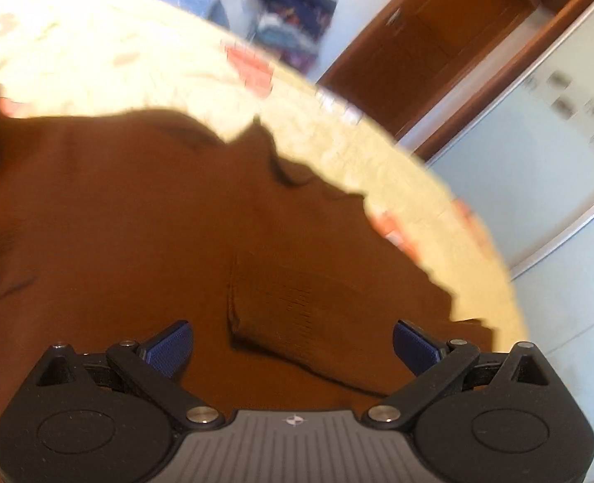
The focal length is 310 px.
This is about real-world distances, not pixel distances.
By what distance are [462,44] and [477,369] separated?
9.087 ft

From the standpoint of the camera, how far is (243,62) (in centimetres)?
41.8

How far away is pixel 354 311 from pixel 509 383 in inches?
6.99

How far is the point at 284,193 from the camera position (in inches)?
10.61

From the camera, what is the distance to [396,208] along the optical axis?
421mm

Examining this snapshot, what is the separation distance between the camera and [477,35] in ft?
5.921

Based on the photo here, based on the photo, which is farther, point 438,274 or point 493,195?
point 493,195

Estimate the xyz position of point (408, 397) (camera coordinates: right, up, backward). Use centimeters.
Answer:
(2.7, -3.7, -6.5)

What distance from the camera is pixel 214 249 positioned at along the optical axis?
0.193 m

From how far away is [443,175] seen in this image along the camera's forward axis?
1343 millimetres

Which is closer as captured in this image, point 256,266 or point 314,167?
point 256,266

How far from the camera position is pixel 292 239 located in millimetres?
244

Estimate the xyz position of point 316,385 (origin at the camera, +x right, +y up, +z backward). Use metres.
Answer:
(0.012, -0.089, -0.179)

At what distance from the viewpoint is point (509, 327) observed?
1.576ft

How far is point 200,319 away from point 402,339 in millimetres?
105

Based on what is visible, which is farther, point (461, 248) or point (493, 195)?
point (493, 195)

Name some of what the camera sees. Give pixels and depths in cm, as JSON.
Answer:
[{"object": "bed", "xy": [104, 56], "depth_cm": 23.2}, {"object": "brown garment", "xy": [142, 230], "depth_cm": 16.6}]

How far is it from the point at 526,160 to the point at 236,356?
126.3 cm
